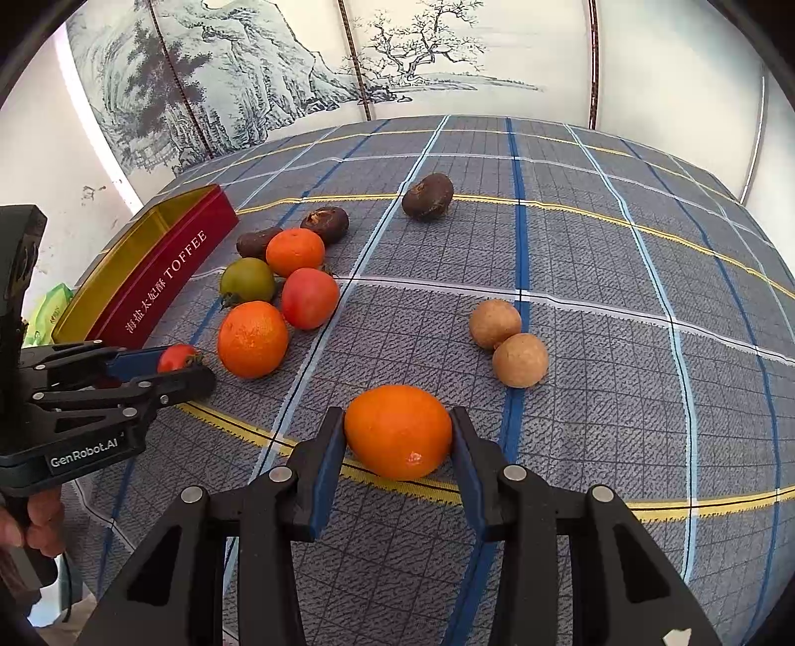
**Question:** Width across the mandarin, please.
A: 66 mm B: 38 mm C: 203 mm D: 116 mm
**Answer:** B: 38 mm

